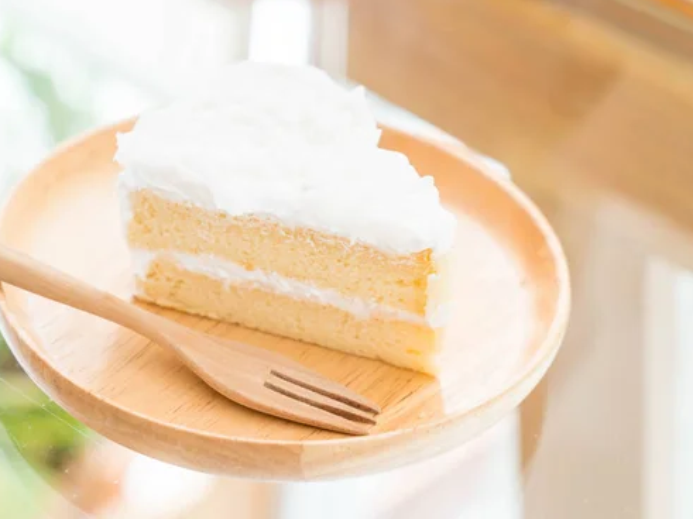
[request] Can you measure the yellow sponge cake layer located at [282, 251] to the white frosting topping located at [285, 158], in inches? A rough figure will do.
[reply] About 1 inch
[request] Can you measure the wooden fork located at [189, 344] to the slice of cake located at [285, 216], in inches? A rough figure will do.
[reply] About 2 inches
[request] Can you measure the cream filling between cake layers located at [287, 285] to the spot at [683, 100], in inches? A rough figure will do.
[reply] About 7 inches
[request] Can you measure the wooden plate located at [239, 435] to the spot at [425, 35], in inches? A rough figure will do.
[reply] About 9 inches
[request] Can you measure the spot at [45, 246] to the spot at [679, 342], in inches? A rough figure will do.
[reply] About 8 inches
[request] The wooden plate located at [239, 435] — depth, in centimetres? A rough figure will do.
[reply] About 49 centimetres
